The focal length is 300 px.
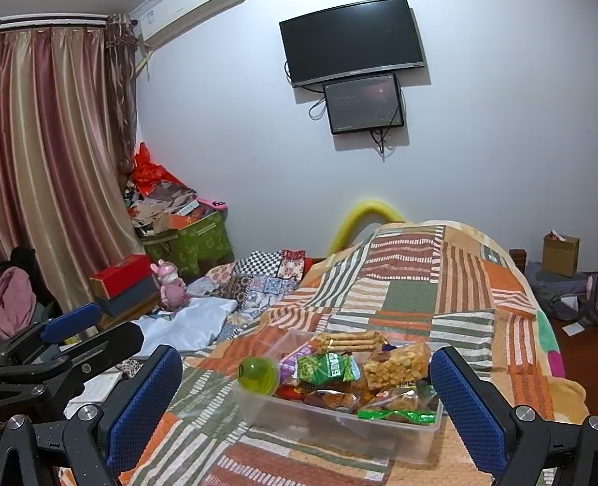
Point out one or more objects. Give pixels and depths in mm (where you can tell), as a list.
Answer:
- puffed rice bar (396, 365): 294 mm
- clear plastic box (342, 424)
- round green jelly cup (258, 373): 337 mm
- bag (569, 295)
- biscuit pack (352, 344): 356 mm
- green bin (188, 241): 1686 mm

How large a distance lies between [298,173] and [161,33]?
1517 millimetres

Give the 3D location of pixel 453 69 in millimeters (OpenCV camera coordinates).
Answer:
(794, -931, 1220)

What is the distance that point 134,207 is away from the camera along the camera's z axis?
186.3 cm

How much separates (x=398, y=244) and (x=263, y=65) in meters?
1.449

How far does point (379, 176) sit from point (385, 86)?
19.85 inches

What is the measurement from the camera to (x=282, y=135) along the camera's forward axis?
1.715m

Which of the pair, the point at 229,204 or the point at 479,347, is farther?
the point at 229,204

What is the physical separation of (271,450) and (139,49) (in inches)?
106.76

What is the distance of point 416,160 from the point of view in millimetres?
1485

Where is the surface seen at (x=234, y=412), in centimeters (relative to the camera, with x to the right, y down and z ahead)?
(-9.8, 25.1, 38.7)

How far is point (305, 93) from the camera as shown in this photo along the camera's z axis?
1574 millimetres

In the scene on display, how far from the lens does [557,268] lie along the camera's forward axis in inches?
42.13

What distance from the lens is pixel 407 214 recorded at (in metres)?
1.613

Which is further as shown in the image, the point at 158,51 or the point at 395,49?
the point at 158,51

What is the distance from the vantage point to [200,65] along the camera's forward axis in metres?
1.716

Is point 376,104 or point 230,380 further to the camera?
point 376,104

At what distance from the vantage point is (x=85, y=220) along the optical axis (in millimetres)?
1521
